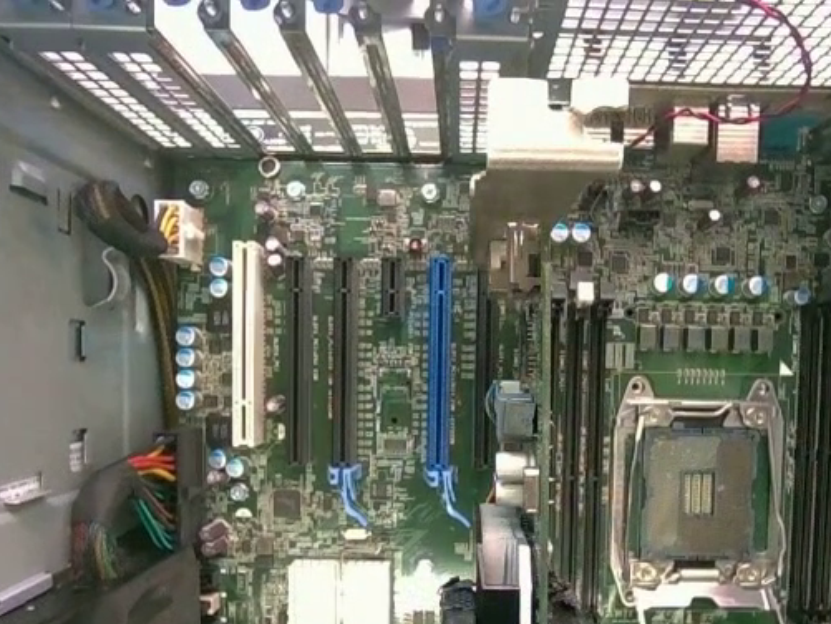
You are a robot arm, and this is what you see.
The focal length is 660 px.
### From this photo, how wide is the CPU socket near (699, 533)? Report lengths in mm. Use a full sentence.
A grasp on the CPU socket near (699, 533) requires a jaw opening of about 75 millimeters.

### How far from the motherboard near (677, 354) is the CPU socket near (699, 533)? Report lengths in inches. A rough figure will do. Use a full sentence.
The vector from the CPU socket near (699, 533) to the motherboard near (677, 354) has a length of 3 inches.

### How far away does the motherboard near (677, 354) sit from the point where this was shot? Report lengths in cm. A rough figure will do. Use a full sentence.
The z-distance from the camera to the motherboard near (677, 354) is 29 centimeters.

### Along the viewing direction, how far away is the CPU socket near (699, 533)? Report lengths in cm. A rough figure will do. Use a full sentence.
The CPU socket near (699, 533) appears at a camera distance of 29 centimeters.

